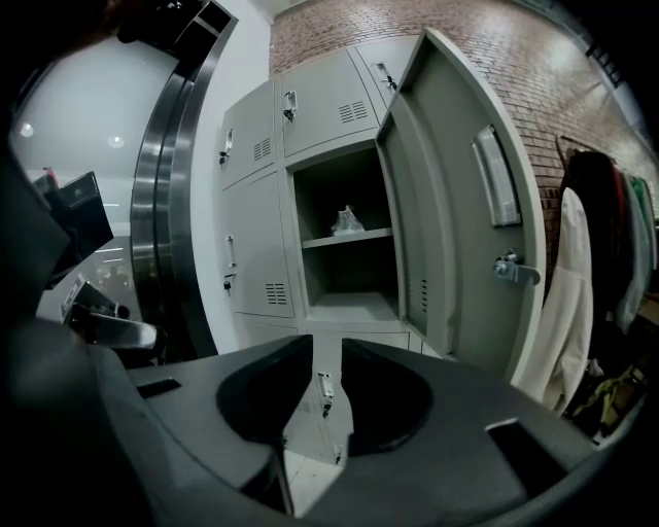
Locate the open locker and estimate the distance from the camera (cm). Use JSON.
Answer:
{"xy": [308, 195], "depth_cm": 52.6}

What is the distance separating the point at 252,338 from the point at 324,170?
2.012 feet

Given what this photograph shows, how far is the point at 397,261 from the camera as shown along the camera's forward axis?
0.316m

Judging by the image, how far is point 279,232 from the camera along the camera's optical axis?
411 mm

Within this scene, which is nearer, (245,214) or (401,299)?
(401,299)

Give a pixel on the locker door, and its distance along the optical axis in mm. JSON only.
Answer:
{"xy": [453, 215], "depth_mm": 161}

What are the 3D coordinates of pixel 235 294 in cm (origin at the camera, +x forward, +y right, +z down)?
(50.3, -33.1, 12.1)

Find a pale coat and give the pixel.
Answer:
[570, 299]

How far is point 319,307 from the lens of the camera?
1.631 feet

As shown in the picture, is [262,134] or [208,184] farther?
[208,184]

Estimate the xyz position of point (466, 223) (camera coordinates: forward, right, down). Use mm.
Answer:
(142, 161, -43)

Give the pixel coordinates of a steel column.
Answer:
(180, 205)

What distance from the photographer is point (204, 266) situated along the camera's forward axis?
47.1 centimetres

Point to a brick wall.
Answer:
(494, 63)

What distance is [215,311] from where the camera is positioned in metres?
0.486

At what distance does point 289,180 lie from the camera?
0.397 metres

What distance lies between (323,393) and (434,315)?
44.7 centimetres

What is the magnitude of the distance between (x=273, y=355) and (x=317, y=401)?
1.877 ft

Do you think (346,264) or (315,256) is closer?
(315,256)

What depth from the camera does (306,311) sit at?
42.2 cm

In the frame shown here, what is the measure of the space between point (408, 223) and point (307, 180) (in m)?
0.360

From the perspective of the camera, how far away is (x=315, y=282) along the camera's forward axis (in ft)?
1.780
